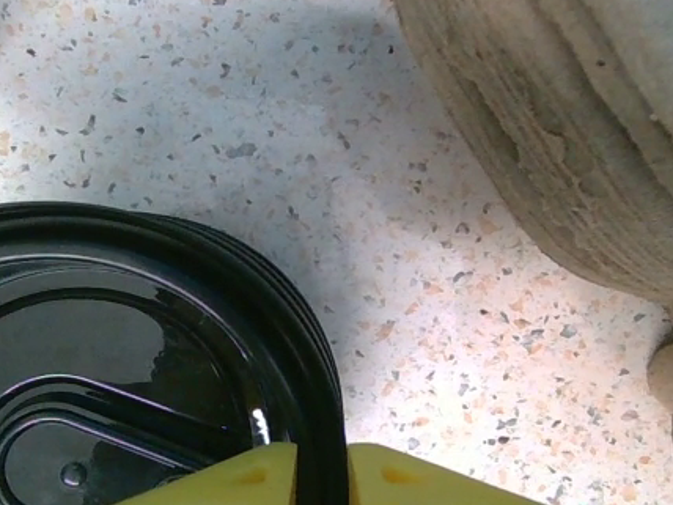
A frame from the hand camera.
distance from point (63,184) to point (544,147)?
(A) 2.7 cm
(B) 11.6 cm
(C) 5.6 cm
B

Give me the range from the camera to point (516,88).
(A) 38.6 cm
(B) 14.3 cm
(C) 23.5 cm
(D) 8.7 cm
D

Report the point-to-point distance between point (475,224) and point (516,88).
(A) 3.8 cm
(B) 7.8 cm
B

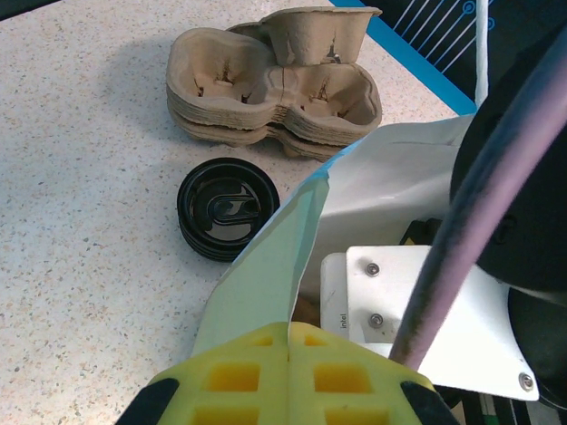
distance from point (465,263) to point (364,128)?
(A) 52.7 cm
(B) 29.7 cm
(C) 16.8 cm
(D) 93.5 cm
B

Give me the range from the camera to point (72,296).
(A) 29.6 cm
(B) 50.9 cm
A

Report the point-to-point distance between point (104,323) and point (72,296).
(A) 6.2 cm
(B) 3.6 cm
B

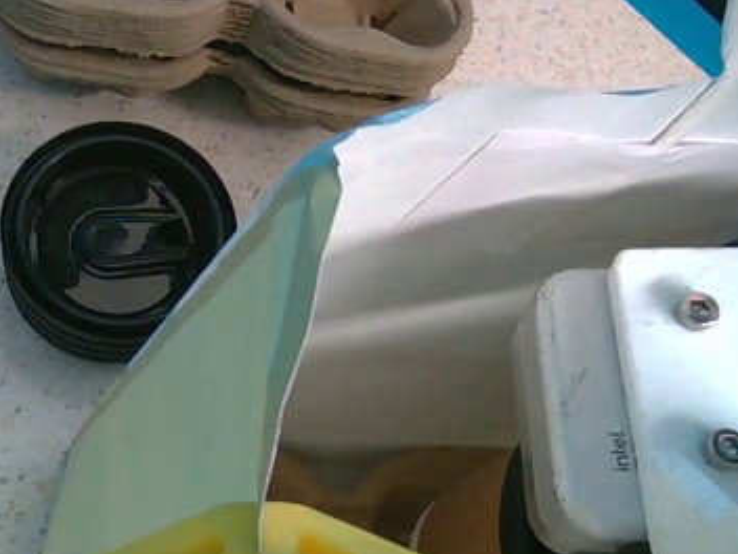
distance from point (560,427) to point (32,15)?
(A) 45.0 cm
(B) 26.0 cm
B

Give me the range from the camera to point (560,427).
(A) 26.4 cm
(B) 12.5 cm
B

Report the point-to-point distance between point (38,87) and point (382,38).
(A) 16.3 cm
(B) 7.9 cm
A

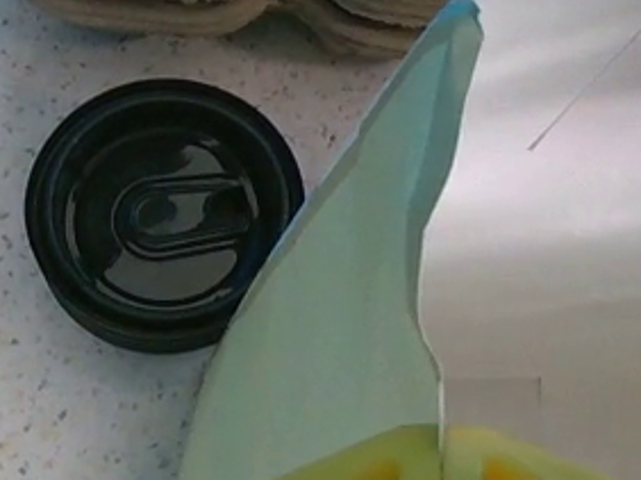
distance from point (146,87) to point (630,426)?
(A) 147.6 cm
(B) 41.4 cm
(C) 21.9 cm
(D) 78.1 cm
C

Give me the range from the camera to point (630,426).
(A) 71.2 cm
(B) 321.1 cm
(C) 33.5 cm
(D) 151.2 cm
C

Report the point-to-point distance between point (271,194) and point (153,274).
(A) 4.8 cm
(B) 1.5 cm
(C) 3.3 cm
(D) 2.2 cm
A

